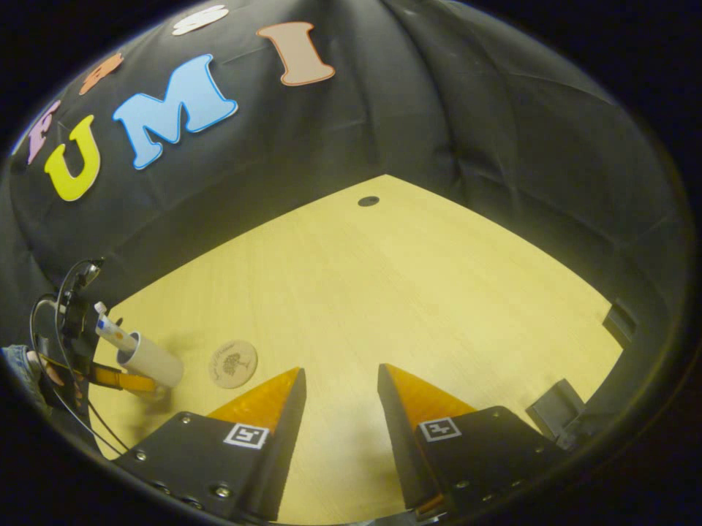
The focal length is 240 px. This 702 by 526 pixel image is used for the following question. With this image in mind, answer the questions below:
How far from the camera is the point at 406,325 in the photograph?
0.286 meters

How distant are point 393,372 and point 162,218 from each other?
0.765 metres

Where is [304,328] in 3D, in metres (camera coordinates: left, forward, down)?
(0.068, 0.328, 0.110)

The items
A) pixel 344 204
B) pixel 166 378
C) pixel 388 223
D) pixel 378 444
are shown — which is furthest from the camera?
pixel 344 204

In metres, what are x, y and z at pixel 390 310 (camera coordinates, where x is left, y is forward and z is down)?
(-0.055, 0.312, 0.074)

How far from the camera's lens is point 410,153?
2.113 ft

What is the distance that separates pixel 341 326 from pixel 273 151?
54.9 centimetres

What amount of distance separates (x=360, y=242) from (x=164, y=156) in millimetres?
616

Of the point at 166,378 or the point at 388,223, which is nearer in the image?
the point at 166,378

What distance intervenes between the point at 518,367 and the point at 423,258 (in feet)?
0.795

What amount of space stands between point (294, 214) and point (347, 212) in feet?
0.595

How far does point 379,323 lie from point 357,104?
2.188 feet

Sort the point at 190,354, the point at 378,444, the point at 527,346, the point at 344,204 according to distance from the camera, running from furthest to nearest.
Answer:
the point at 344,204, the point at 190,354, the point at 527,346, the point at 378,444

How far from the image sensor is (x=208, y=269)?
0.560 m

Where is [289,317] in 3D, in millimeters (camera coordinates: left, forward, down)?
(96, 352, 98)

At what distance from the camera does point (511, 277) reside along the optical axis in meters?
0.288

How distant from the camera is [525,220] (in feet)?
1.627

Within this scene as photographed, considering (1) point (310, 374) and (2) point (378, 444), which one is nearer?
(2) point (378, 444)

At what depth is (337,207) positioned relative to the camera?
60.9cm

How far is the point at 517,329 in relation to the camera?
0.738 feet

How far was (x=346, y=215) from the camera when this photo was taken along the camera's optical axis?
55.8 centimetres

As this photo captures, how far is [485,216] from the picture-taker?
64.5 cm

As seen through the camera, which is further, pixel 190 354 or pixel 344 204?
pixel 344 204
